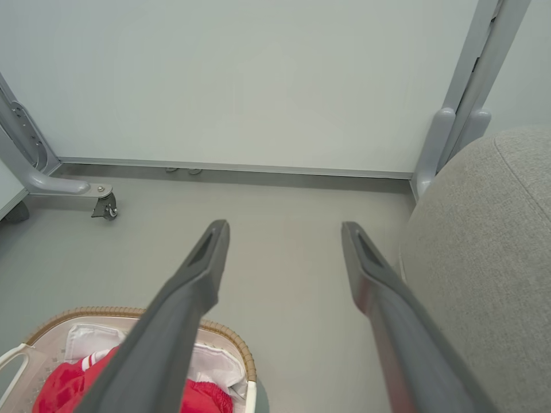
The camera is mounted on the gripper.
The spot at (78, 231) is how far from the camera (centimeters)? Round it. Tell me briefly.
Answer:
The camera sees the spot at (78, 231) at a depth of 67 cm.
need distance the spot at (0, 176) to the spot at (520, 213)
In centimeters, please. Round it. Tell me briefly.
Answer:
Measured point to point, the spot at (0, 176) and the spot at (520, 213) are 89 cm apart.
So how far away from us is the spot at (0, 176) in this picture (centimeters)? Round it. Tell me briefly.
Answer:
The camera sees the spot at (0, 176) at a depth of 60 cm.
How far is the spot at (267, 363) from me, looking through this camera (centimeters)? Round it. Tell me briefly.
Answer:
The estimated depth of the spot at (267, 363) from the camera is 45 cm.
